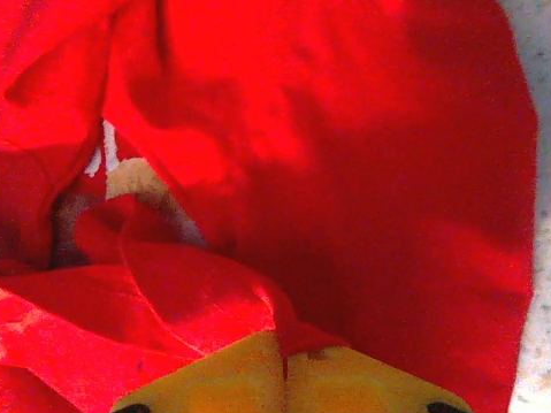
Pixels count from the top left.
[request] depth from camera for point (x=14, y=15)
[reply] About 6.3 inches.
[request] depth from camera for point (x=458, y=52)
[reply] About 4.1 inches.
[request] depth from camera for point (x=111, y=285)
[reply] About 6.4 inches.
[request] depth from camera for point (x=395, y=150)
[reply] About 4.6 inches.
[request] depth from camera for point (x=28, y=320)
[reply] About 6.6 inches.
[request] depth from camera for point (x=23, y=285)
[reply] About 6.3 inches.
